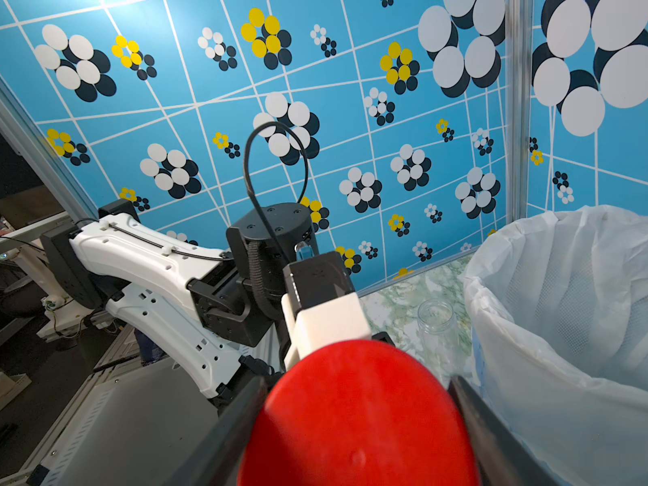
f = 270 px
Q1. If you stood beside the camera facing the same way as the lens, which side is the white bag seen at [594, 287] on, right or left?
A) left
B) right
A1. B

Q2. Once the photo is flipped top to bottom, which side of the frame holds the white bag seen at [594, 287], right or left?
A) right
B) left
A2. A

